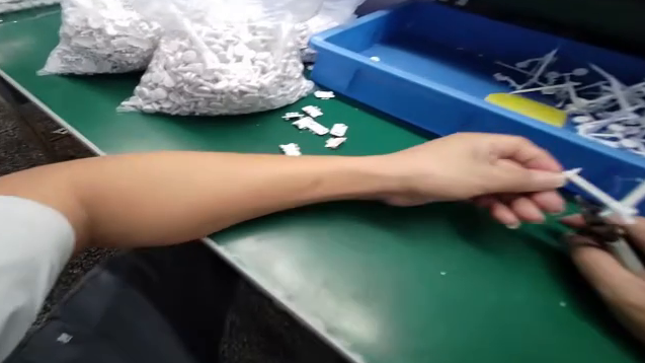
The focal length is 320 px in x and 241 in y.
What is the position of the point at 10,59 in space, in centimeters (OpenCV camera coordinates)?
(-48.1, -24.2, 37.2)

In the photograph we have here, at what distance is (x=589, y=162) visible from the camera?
35.1 cm

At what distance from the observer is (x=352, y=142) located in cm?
35.4

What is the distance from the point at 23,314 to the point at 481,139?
12.46 inches

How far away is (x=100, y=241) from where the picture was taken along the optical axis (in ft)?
0.622

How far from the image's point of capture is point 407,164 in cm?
25.1

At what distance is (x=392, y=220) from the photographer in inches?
11.96

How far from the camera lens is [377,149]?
1.167 feet

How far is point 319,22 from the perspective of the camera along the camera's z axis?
1.423 feet

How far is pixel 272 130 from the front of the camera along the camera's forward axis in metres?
0.348

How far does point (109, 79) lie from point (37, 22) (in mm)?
272

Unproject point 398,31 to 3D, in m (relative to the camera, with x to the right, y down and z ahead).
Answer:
(0.145, -0.377, 0.589)

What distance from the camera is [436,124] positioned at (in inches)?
15.28

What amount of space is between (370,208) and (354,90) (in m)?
0.204

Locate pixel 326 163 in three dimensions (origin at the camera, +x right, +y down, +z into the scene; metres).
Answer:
(0.002, -0.018, 0.240)
